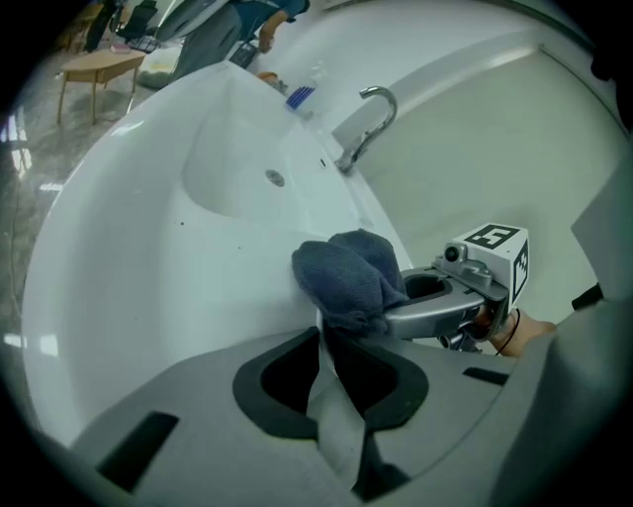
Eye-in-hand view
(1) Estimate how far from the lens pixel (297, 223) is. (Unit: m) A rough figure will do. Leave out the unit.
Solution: 0.41
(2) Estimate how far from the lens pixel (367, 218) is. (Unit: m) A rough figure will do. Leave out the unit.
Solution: 0.41
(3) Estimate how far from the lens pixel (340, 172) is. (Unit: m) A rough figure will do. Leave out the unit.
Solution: 0.44
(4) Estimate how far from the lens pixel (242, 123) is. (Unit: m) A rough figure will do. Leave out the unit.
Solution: 0.40
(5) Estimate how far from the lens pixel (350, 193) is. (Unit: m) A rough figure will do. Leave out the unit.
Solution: 0.40
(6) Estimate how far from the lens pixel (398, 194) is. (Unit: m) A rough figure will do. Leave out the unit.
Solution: 0.58
